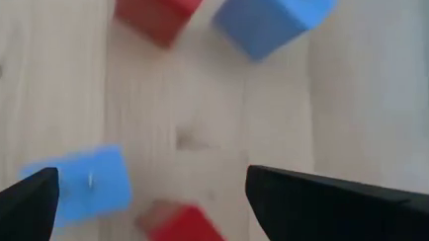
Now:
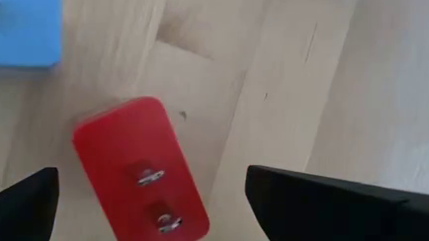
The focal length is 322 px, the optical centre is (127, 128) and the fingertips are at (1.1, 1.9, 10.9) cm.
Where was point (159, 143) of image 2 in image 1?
[205, 232]
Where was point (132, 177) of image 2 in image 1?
out of view
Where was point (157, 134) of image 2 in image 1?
[203, 227]
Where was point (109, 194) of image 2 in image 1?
out of view
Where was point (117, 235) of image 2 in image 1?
out of view
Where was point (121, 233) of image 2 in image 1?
out of view
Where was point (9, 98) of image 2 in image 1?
[94, 226]
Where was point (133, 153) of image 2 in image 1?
out of view
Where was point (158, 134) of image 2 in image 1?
[204, 227]
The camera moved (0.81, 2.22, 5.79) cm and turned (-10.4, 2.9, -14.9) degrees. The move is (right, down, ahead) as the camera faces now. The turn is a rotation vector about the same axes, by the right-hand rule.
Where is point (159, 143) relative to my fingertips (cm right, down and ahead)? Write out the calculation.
Match in image 1: (205, 232)
Lens distortion: small
With the camera's turn undone = (205, 232) rotated by (10.4, -2.9, 14.9) degrees = (165, 184)
Disparity in y = 184 - 143 = 41 px
Pixels from centre = 184 - 128 = 56 px
Depth = (focal length * move down - pixels from centre * move ahead) / disparity = (322 * 2.22 - 56 * 5.79) / 41 = (714.84 - 324.24) / 41 = 390.6 / 41 = 9.5 cm
Right of the camera = (x - centre x) * depth / focal length = (159 - 127) * 9.5 / 322 = 0.9 cm
Down from the camera = (y - centre y) * depth / focal length = (143 - 128) * 9.5 / 322 = 0.4 cm
From the fingertips = (right, down, depth) - fingertips = (0.9, 0.4, 9.5) - (1.1, 1.9, 10.9) = (-0.2, -1.5, -1.4) cm
Would the fingertips close on that exact spot? maybe
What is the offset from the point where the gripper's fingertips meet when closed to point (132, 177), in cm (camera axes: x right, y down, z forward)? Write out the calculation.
Match in image 1: out of view, so can't triangulate
Depth ≈ 9.0 cm
Right of the camera = (x - centre x) * depth / focal length = (132 - 127) * 9.0 / 322 = 0.1 cm
Down from the camera = (y - centre y) * depth / focal length = (177 - 128) * 9.0 / 322 = 1.4 cm
From the fingertips = (right, down, depth) - fingertips = (0.1, 1.4, 9.0) - (1.1, 1.9, 10.9) = (-1.0, -0.5, -1.9) cm
Would the fingertips close on that exact spot? maybe
